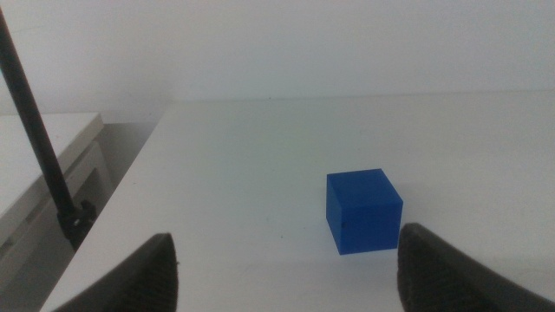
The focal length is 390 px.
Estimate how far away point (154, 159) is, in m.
0.495
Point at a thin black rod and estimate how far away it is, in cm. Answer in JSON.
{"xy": [39, 148], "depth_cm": 43.9}
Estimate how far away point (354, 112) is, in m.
0.586
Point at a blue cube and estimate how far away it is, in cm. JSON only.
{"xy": [364, 211], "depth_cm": 30.8}
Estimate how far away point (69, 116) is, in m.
0.619
